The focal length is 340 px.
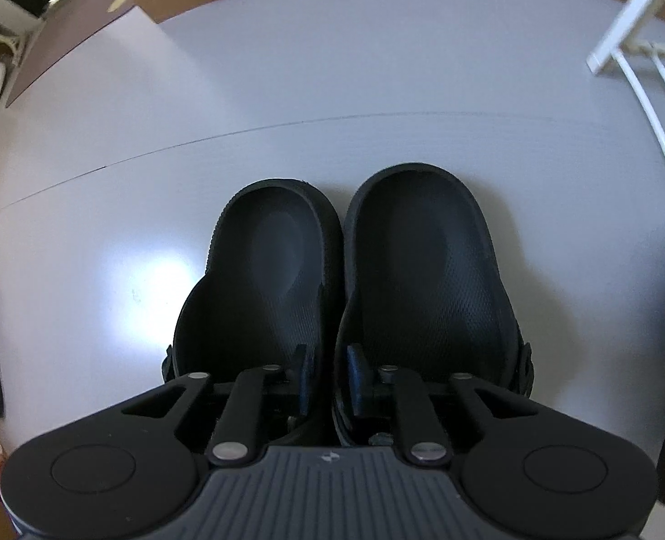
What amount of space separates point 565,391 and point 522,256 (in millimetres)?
105

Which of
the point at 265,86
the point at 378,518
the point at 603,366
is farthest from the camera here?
the point at 265,86

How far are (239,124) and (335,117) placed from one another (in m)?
0.086

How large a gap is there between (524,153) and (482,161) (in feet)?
0.112

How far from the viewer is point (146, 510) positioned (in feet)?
0.120

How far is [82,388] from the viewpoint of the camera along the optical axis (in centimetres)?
30.2

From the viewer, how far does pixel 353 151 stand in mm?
240

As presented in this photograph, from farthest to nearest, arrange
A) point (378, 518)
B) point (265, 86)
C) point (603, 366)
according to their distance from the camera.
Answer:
1. point (265, 86)
2. point (603, 366)
3. point (378, 518)

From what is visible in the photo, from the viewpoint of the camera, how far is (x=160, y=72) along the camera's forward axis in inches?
11.87

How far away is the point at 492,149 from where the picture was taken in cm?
21.6

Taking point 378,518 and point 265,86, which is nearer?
point 378,518

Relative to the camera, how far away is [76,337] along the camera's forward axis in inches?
12.08

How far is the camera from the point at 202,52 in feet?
0.939

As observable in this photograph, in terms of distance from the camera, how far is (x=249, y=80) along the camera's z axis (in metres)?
0.267

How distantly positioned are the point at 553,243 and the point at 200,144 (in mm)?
300

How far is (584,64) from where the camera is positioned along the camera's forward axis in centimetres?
19.2

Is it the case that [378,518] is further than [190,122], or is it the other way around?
[190,122]

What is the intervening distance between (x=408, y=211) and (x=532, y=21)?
0.258m

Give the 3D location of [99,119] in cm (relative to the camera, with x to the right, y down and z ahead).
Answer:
(-30.1, -19.6, 32.6)

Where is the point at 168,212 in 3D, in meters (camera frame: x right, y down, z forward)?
(-0.148, -0.053, 0.278)

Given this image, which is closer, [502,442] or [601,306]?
[502,442]

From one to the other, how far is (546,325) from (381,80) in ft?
0.734

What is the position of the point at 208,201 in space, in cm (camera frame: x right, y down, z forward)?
(-10.4, -5.7, 26.6)
